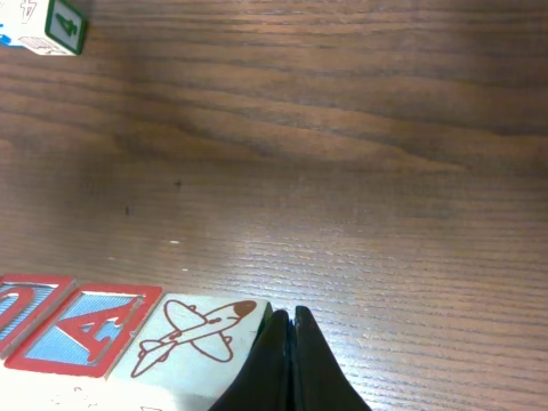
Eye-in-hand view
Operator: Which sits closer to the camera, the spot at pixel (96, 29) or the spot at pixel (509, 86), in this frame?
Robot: the spot at pixel (509, 86)
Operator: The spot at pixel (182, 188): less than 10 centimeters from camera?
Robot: no
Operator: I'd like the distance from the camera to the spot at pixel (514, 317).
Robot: 18.4 centimeters
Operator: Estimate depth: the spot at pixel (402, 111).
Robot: 20.3 centimeters
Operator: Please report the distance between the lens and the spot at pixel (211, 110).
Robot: 22.7 centimeters
